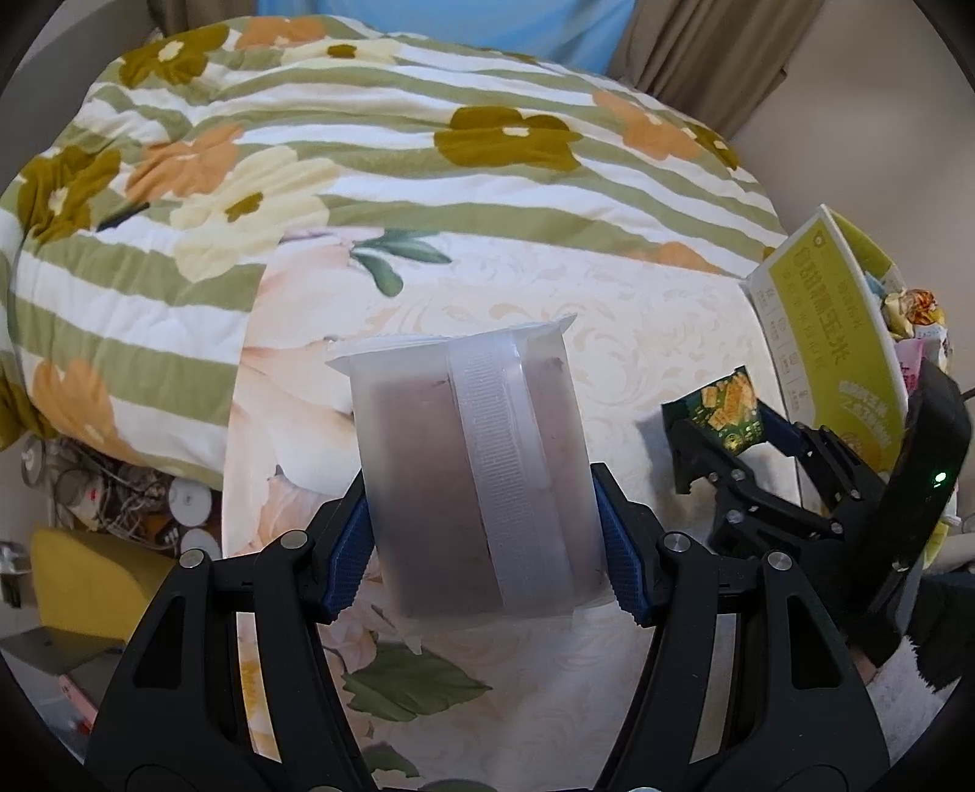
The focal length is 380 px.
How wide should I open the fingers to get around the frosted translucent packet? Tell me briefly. About 61 mm.
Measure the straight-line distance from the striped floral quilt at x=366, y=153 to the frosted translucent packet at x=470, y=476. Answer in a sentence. It comes to 584 mm.
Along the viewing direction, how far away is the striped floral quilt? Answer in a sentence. It's roughly 500 mm from the lens.
